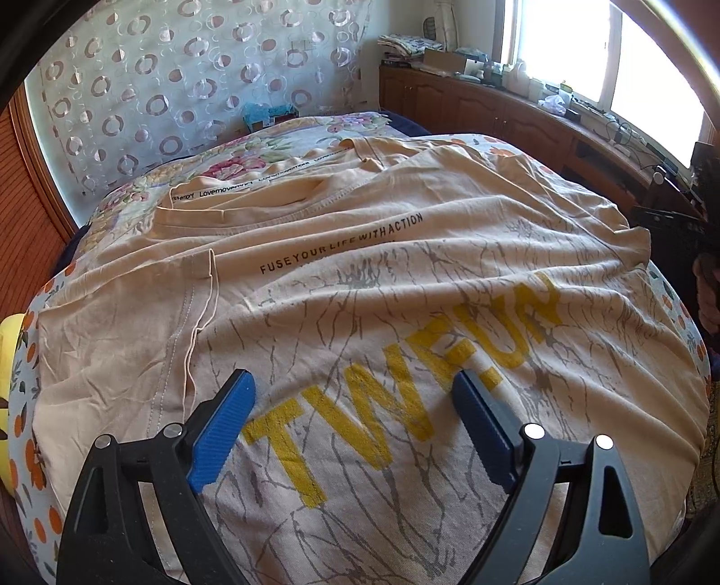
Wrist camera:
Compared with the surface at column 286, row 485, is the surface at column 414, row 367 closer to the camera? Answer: Nope.
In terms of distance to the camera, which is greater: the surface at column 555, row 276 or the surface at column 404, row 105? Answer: The surface at column 404, row 105.
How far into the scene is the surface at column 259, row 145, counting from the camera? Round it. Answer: 90 centimeters.
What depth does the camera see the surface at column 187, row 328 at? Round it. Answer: 13 centimeters.
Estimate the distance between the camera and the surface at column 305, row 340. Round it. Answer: 13 centimeters.
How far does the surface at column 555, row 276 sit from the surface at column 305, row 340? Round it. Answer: 15 centimeters.
